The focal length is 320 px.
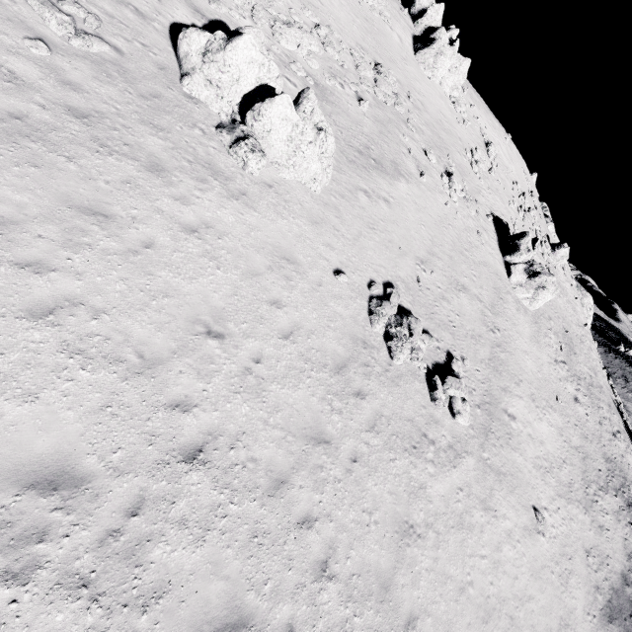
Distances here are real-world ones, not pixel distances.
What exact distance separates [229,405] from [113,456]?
254 cm

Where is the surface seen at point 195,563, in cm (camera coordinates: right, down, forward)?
(-232, 474, 605)

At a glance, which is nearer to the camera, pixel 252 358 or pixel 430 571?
pixel 252 358

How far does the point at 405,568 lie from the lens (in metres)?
8.98

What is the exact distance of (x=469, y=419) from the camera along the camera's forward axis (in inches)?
553

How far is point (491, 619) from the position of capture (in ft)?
33.6

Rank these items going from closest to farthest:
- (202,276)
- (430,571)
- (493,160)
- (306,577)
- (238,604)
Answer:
(238,604)
(306,577)
(202,276)
(430,571)
(493,160)

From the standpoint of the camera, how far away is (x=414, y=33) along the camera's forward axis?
3142cm

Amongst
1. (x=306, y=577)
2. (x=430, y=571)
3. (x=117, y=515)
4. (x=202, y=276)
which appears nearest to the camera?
(x=117, y=515)

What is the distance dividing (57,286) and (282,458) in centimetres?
641

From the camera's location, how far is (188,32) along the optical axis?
36.2 feet

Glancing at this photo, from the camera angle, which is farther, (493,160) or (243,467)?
(493,160)

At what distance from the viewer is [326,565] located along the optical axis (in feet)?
24.9

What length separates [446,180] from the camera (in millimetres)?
24188

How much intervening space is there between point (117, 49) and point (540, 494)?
83.8 ft

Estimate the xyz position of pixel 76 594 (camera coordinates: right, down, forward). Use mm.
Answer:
(-3768, 4390, 4973)

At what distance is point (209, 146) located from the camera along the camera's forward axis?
1109cm

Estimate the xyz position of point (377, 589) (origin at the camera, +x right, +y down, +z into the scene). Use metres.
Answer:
(1.60, 7.06, 8.17)

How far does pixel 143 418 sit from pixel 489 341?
18981 millimetres

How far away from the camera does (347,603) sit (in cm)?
752

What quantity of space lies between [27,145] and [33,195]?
146 centimetres

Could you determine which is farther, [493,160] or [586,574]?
[493,160]

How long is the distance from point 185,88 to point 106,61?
95.1 inches
